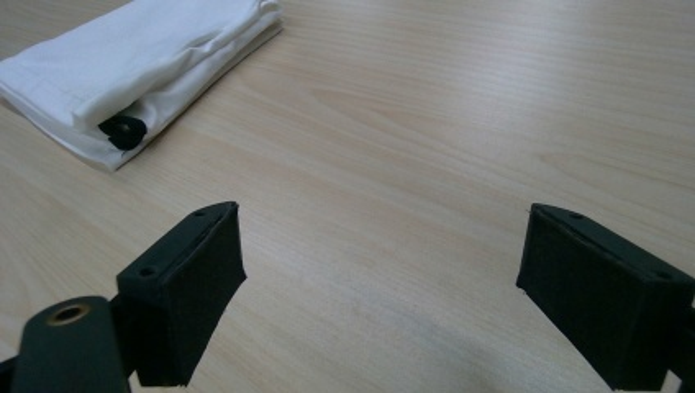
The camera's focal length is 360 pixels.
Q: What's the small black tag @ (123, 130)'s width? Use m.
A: About 0.020 meters
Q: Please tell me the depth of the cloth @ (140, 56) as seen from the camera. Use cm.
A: About 25.8 centimeters
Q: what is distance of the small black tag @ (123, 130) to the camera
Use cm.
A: About 20.8 centimeters
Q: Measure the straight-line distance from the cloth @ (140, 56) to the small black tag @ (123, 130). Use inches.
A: About 3.3 inches
